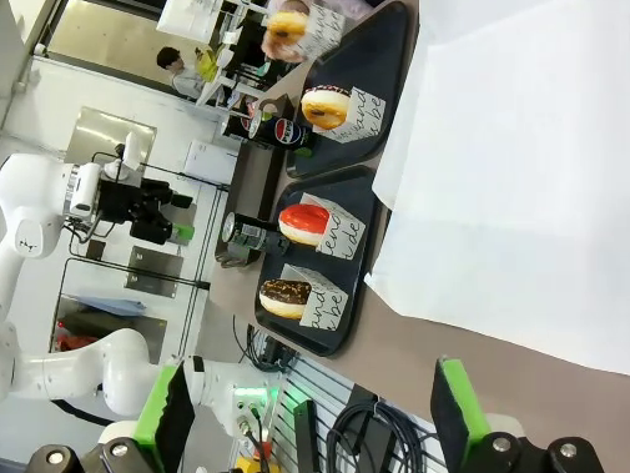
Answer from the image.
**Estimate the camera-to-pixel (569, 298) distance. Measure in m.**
roughly 0.288m

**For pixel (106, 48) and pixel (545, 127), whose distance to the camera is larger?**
pixel (106, 48)

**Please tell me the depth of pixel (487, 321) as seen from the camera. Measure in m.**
roughly 0.348m

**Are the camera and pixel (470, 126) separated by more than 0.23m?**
yes

